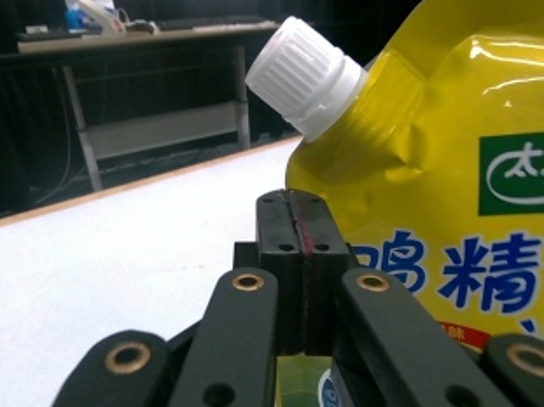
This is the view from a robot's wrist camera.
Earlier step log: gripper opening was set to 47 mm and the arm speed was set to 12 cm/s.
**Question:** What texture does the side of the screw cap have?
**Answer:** The side of the cap has raised vertical ridges.

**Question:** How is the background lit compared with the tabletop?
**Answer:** The background is much darker than the brightly lit tabletop.

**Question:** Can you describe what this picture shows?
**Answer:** A black robotic gripper is in front of a yellow spouted pouch with Chinese writing on a white tabletop, with a desk in the dark background.

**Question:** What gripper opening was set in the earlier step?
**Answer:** 47 mm

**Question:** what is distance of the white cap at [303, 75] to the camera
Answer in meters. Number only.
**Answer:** 0.12

